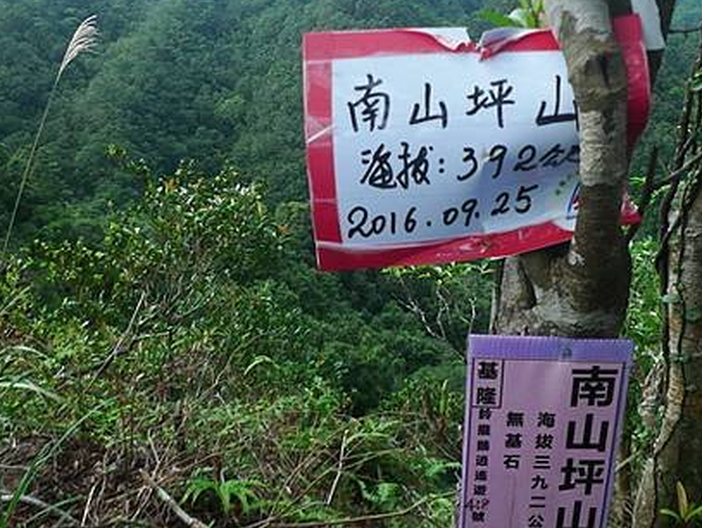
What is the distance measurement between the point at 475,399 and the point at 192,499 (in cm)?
109

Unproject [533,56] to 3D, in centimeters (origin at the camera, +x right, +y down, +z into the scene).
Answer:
(23, -26, 91)

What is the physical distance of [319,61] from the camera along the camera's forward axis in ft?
2.97

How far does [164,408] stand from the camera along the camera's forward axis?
2.25 metres

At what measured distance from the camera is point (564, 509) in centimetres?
111

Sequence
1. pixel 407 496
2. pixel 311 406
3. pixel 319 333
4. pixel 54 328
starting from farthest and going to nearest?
pixel 319 333 > pixel 54 328 > pixel 311 406 > pixel 407 496

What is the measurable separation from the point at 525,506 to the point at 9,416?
1.32 meters

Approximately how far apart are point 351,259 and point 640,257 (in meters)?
1.92

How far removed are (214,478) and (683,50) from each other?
1326cm

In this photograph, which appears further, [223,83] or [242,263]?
[223,83]

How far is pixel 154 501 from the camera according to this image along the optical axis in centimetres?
183

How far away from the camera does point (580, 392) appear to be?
1.03 m

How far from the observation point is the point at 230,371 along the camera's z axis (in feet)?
10.2

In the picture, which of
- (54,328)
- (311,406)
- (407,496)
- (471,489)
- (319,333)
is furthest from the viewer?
(319,333)

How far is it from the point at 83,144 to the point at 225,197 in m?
16.9

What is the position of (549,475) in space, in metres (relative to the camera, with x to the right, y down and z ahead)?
(0.29, 0.31, 1.09)

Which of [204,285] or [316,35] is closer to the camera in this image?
[316,35]

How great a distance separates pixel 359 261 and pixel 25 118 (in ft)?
73.5

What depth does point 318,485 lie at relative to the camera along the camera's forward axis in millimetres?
2144

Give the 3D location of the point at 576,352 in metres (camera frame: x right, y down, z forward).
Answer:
(0.30, 0.12, 1.00)

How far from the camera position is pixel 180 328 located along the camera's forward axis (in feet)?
10.8

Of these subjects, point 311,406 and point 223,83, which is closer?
point 311,406

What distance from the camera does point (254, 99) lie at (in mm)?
25205
